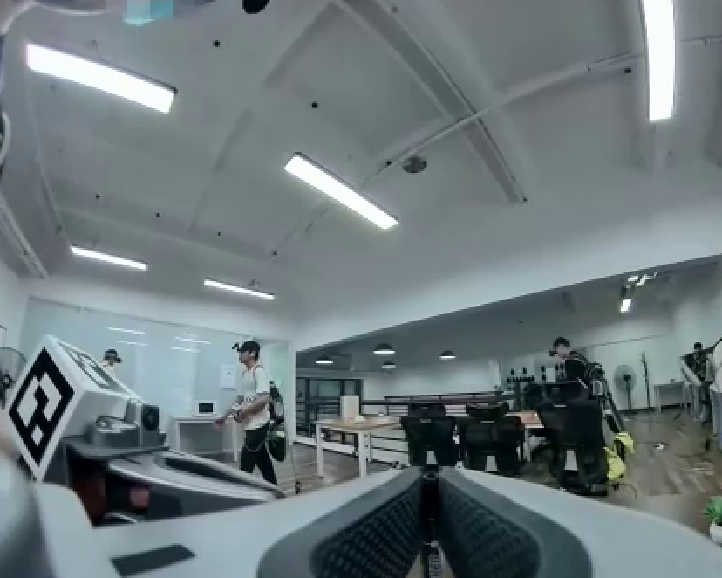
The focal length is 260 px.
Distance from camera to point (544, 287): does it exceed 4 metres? no
